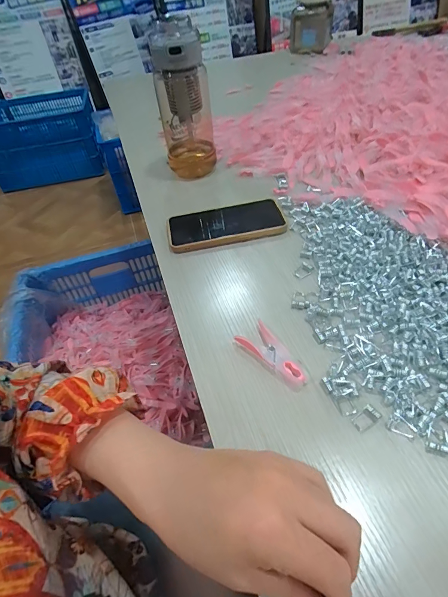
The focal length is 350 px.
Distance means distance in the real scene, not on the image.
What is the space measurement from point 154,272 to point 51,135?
1.579m

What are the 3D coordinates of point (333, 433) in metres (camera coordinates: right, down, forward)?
(0.090, 0.111, 0.287)

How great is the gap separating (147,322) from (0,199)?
180.0 centimetres

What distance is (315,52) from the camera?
101.1cm

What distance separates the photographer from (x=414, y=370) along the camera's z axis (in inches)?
12.12

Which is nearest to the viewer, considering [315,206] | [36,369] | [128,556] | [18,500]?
[18,500]

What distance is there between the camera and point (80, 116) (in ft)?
6.824

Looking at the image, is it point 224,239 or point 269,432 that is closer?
point 269,432

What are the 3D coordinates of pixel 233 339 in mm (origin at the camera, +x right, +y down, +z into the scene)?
(10, 42, 351)

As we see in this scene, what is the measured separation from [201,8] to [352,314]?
8.272 feet

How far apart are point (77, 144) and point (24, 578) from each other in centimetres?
239.8

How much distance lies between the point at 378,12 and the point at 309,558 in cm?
290.0

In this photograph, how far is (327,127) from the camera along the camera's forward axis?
61.7 centimetres

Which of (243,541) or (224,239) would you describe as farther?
(224,239)

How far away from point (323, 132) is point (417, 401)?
0.493 meters

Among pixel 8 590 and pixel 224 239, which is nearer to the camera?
pixel 8 590

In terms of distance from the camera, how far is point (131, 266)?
106.6 cm

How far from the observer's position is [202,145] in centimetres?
58.2

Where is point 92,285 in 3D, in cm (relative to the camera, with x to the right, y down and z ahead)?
(-40.7, -4.1, 107.1)

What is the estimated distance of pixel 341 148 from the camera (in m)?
0.584

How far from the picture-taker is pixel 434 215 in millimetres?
421

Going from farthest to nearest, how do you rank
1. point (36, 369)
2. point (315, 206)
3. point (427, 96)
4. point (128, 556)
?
point (427, 96), point (315, 206), point (128, 556), point (36, 369)

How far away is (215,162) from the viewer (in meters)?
0.596
